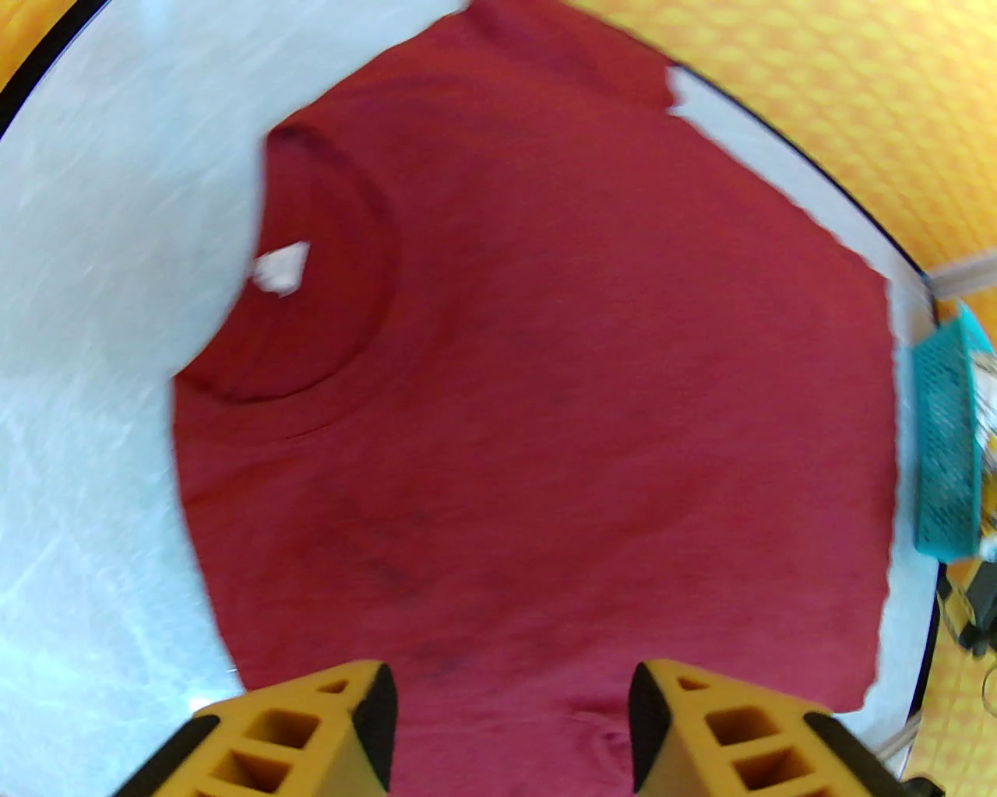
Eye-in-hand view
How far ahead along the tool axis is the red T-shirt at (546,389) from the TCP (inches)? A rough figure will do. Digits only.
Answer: 8
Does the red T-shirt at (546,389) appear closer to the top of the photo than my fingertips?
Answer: yes
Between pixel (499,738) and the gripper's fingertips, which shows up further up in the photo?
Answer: the gripper's fingertips
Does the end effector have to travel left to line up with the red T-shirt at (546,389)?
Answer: no
